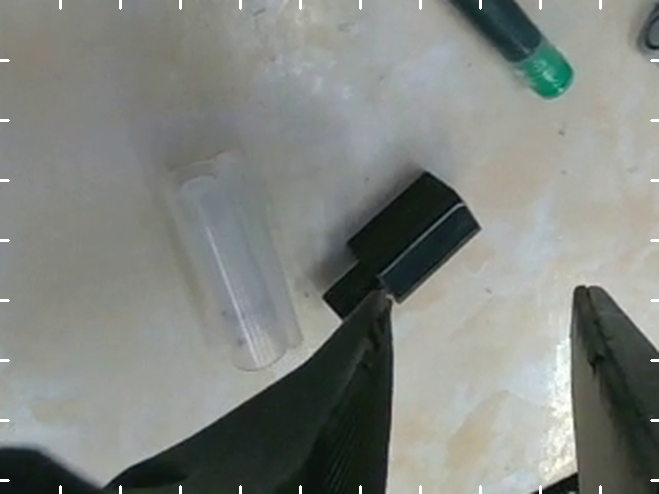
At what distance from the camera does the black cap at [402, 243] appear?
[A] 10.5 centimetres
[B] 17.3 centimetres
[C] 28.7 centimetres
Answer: B
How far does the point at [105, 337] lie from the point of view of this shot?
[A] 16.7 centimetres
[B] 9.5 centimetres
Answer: A
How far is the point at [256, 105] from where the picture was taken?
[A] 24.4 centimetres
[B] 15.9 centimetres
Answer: B
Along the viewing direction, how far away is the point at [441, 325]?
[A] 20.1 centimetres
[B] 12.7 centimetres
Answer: A
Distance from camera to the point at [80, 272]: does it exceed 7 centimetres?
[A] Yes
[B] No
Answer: A
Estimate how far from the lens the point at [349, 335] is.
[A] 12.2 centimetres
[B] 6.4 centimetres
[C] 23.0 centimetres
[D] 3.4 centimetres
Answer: A
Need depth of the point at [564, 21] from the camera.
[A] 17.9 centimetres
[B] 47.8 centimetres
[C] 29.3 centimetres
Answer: A
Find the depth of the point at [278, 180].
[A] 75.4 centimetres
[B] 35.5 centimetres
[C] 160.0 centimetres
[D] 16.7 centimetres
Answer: D
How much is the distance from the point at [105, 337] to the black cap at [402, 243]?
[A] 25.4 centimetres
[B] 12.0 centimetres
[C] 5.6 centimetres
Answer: C
